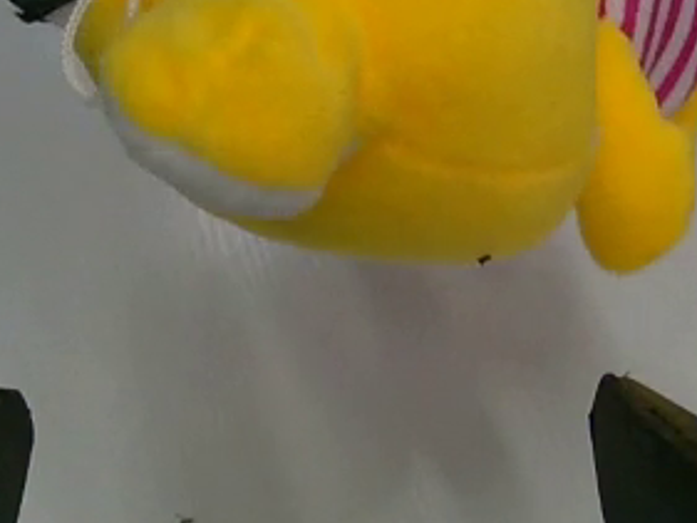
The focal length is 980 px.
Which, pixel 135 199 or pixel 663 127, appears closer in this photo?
pixel 663 127

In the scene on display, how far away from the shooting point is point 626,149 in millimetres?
218

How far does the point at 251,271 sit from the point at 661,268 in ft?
0.515

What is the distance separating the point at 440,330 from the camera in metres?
0.362

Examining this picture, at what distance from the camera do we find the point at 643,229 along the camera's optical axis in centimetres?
22.5

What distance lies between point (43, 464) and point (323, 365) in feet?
0.336

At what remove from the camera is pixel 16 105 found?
38.7 centimetres

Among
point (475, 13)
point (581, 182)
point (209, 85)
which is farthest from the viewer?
point (581, 182)

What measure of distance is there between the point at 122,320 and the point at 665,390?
0.200m

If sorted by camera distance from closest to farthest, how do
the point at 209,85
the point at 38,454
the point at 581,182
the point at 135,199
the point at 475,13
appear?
1. the point at 209,85
2. the point at 475,13
3. the point at 581,182
4. the point at 38,454
5. the point at 135,199

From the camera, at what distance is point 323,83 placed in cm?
14.7

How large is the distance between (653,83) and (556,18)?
73 mm

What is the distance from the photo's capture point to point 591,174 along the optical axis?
0.720 feet

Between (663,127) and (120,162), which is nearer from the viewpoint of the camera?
(663,127)

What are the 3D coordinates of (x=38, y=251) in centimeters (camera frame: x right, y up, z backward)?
(-11.5, 0.4, -36.2)

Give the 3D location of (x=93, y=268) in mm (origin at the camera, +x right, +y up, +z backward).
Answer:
(-94, -3, -361)

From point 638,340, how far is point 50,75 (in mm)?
252

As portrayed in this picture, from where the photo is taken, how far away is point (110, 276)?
1.184 ft

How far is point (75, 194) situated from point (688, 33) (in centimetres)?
23.2

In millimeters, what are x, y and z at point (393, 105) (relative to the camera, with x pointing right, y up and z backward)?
(7, 26, -162)

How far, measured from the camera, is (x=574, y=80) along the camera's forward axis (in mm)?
179

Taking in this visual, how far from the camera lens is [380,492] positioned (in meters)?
0.336

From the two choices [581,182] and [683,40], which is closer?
[581,182]
